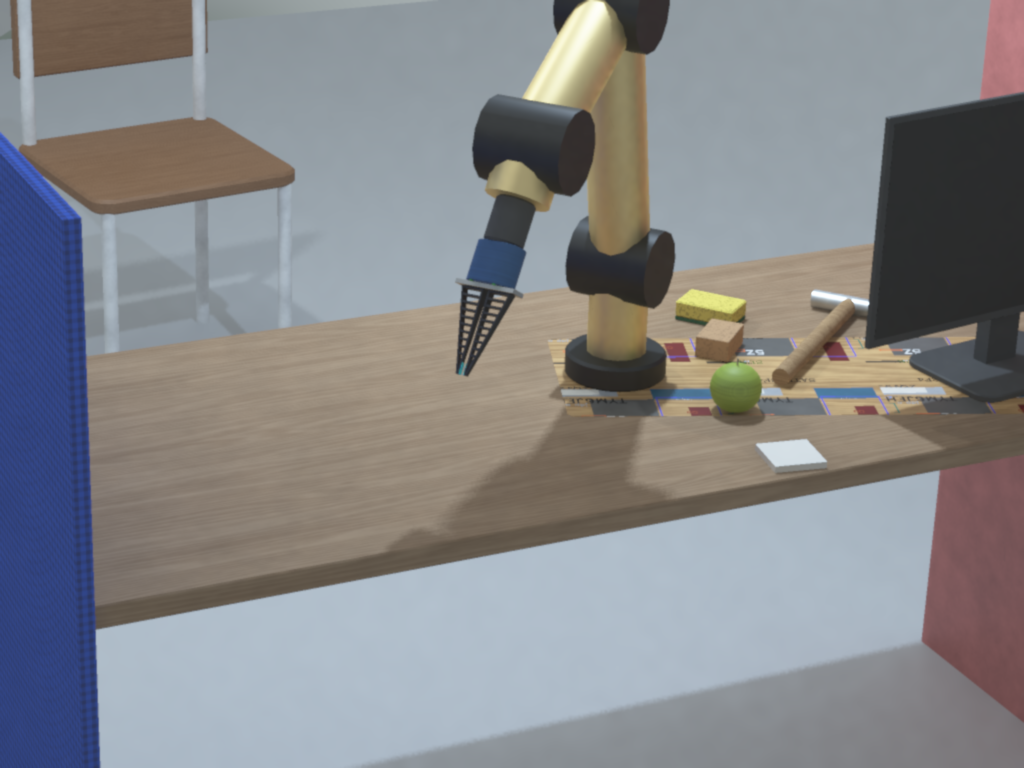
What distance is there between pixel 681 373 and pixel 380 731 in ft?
2.947

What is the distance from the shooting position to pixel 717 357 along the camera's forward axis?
3.543 metres

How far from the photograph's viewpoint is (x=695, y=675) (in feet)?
13.934

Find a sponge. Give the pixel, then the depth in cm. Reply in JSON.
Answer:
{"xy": [709, 308], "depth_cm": 364.9}

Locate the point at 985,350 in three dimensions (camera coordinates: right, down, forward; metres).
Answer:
(0.647, -0.046, 3.533)

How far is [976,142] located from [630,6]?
0.522 metres

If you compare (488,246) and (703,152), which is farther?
(703,152)

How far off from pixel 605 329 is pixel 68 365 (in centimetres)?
93.4

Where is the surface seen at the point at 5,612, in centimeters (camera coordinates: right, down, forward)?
(-61.4, 27.7, 313.6)

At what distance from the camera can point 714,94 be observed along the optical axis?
7.296 metres

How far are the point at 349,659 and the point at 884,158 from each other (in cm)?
143.0

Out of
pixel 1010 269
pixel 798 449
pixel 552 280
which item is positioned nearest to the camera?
pixel 798 449

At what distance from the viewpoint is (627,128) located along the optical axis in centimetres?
327.9

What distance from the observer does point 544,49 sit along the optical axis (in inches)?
301.75

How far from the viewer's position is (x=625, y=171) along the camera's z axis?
3311 millimetres

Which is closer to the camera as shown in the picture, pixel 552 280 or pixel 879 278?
pixel 879 278

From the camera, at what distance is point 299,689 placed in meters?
4.163

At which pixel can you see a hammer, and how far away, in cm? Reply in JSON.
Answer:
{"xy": [821, 332], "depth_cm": 358.8}

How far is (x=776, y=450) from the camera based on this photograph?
3257 millimetres
